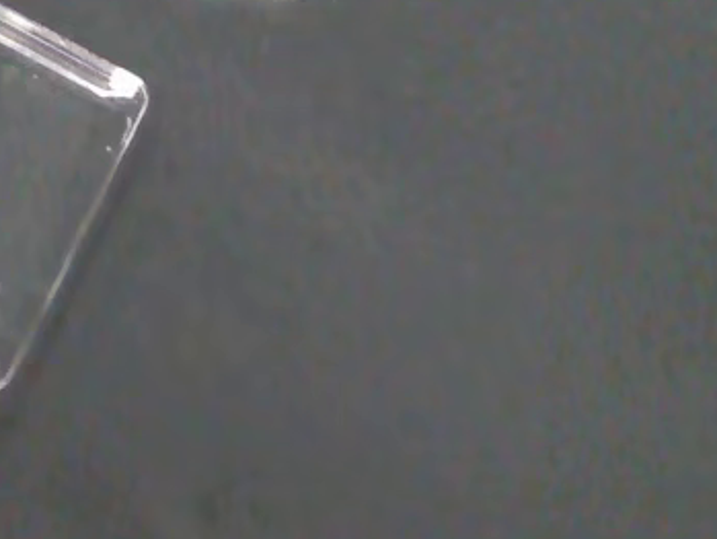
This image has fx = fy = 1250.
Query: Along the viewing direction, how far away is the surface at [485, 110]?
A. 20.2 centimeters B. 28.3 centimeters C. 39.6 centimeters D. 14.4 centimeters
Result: C
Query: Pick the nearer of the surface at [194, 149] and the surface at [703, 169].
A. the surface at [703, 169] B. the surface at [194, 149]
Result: B
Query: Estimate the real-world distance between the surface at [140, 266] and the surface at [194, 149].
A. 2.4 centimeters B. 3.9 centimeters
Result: B
